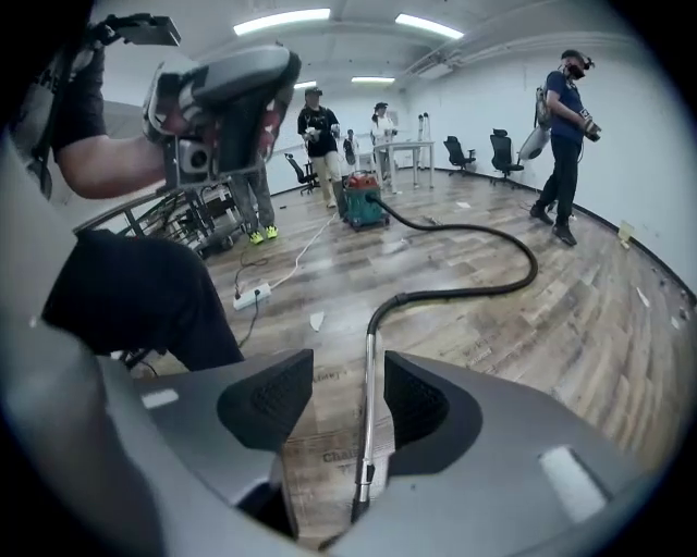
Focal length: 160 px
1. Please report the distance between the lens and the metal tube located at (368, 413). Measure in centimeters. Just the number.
36.0
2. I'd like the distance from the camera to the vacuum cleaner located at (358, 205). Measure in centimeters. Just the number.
127.7
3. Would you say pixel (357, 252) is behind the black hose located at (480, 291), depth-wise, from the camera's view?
yep
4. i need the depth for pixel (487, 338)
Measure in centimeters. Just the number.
45.9
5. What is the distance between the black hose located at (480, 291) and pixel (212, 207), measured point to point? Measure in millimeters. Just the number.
3149
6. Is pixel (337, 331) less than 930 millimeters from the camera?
yep
